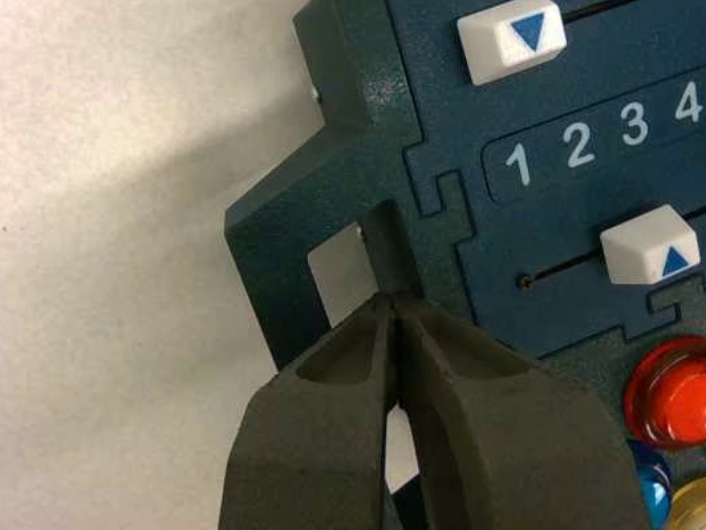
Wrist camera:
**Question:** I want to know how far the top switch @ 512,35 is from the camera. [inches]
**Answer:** About 4.4 inches from the camera.

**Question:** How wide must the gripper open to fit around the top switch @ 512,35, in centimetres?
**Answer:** I'd estimate 1.9 centimetres.

